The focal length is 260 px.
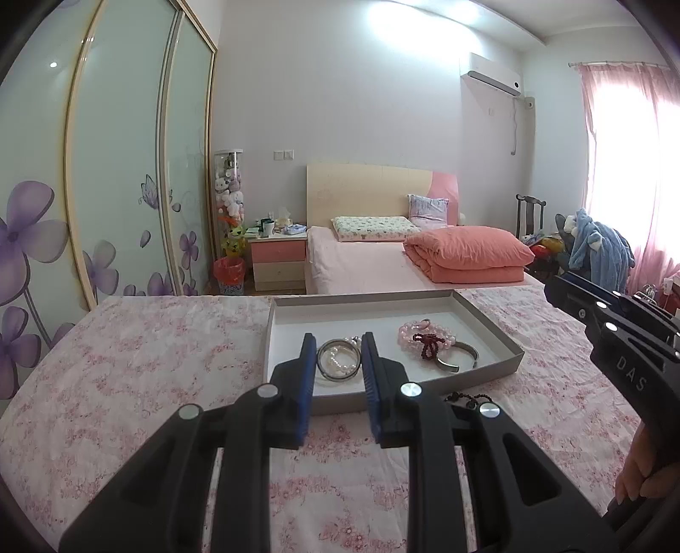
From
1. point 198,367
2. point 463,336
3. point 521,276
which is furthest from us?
point 521,276

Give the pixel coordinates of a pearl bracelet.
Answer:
(340, 362)

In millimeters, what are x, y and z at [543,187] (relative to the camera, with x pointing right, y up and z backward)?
(2368, 1046, -2208)

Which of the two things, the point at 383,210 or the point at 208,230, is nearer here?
the point at 208,230

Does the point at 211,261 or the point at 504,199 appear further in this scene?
the point at 504,199

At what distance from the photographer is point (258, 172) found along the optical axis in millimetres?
2092

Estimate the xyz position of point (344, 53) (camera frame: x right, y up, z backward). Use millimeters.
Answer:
(45, 2069, -1757)

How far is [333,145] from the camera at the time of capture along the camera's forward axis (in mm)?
2110

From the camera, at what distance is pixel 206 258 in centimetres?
207.1

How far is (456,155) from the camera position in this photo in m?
2.29

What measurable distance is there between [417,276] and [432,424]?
1.39 m

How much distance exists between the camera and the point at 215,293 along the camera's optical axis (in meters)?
2.02

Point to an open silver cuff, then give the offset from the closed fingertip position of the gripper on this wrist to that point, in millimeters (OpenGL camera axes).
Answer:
(463, 355), offset (176, -75, -197)

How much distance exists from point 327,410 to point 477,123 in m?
3.05

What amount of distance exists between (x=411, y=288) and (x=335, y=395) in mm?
1087

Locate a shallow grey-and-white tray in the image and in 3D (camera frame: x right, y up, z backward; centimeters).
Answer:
[272,332], at (-9.2, -7.6, -34.9)

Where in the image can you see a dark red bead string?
[427,343]

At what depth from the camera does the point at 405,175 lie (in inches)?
88.13

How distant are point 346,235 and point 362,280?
0.66m

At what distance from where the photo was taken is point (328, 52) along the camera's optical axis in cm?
173.7

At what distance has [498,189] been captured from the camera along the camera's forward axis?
8.194 ft
